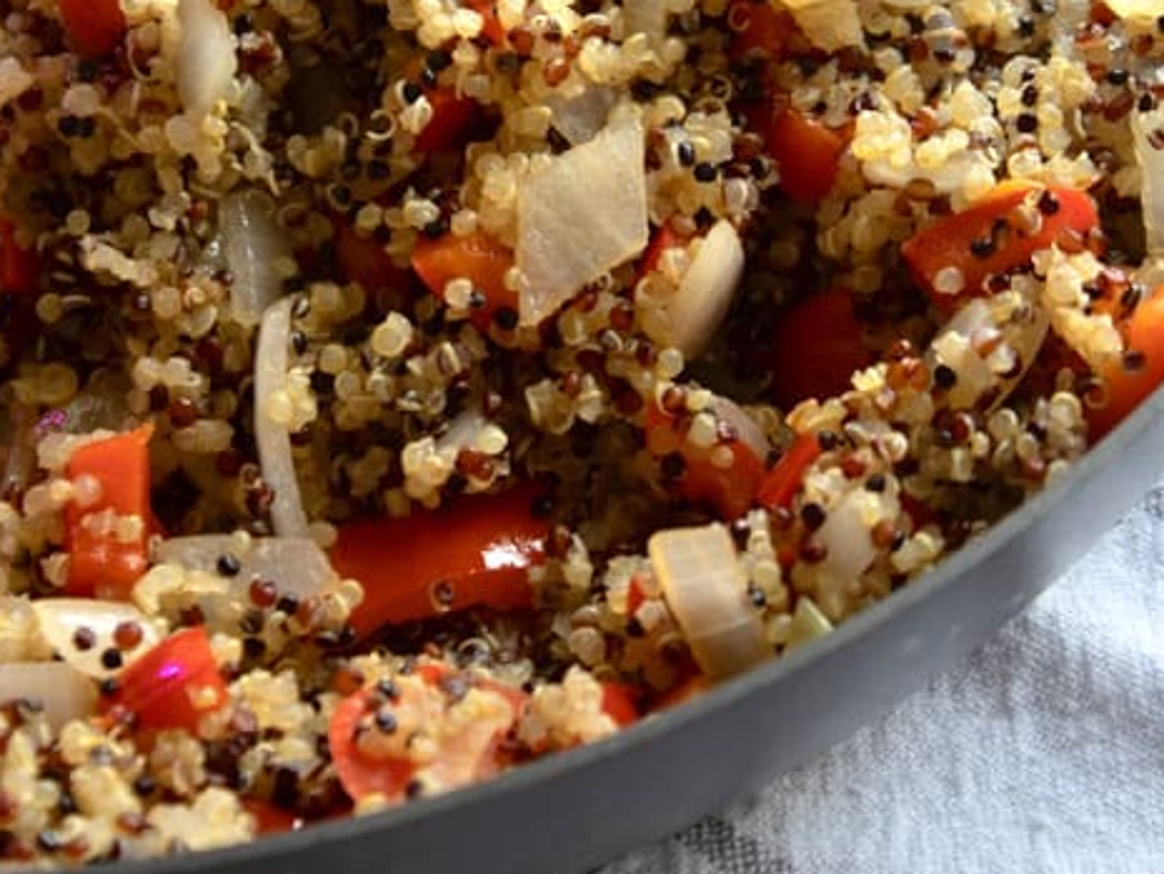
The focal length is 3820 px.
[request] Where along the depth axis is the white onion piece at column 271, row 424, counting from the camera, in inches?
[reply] Approximately 15.2 inches.
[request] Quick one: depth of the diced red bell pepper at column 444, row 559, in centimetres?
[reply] Roughly 38.2 centimetres.
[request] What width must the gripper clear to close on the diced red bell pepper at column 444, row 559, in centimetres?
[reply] Approximately 1.0 centimetres.
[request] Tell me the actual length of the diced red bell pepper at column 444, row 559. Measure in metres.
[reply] My estimate is 0.021 metres.
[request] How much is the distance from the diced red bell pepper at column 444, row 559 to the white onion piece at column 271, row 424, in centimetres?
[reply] Best guess: 2.2 centimetres.
